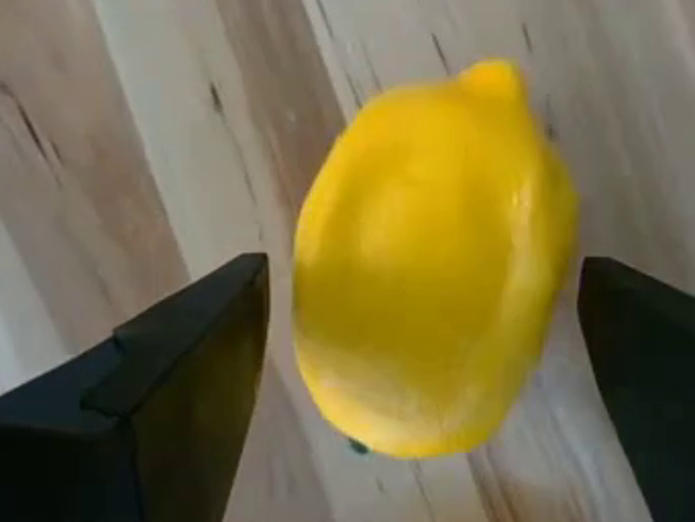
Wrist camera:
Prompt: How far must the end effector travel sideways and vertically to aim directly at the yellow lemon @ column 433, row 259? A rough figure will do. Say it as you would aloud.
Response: left one millimetre, up seven millimetres

